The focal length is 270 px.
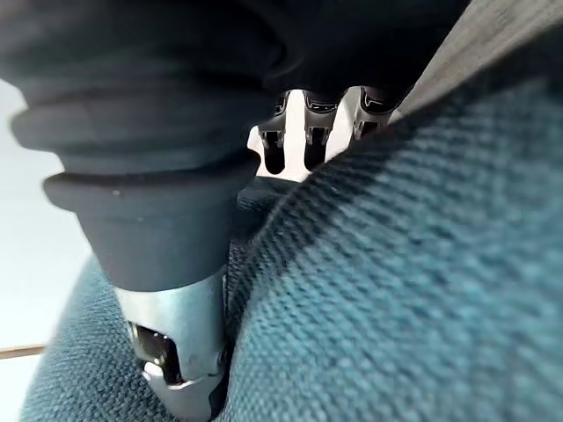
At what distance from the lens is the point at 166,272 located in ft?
0.199

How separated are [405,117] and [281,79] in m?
0.036

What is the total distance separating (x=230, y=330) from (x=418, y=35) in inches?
3.76

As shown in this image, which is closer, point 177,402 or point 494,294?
point 494,294

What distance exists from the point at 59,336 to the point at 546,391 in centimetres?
11.6

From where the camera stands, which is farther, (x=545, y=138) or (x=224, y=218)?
(x=224, y=218)

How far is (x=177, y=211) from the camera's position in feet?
0.177

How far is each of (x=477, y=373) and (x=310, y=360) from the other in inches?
1.03

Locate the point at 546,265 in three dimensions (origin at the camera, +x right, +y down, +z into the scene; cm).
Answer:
(3.5, 0.6, 3.3)

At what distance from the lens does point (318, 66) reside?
7.8 centimetres

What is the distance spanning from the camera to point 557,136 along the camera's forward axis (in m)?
0.035

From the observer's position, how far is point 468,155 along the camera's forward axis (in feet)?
0.141

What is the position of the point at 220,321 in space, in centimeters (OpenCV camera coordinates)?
(-1.5, 2.7, 7.2)

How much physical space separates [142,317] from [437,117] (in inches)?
3.03

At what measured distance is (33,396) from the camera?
0.237 ft

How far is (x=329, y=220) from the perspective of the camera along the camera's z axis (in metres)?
0.058

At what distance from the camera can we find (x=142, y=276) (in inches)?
2.39

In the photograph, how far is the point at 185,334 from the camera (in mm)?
66

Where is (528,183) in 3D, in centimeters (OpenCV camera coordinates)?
(3.6, -0.5, 3.7)

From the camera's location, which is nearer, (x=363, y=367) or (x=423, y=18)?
(x=363, y=367)

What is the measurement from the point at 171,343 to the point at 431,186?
0.068 meters
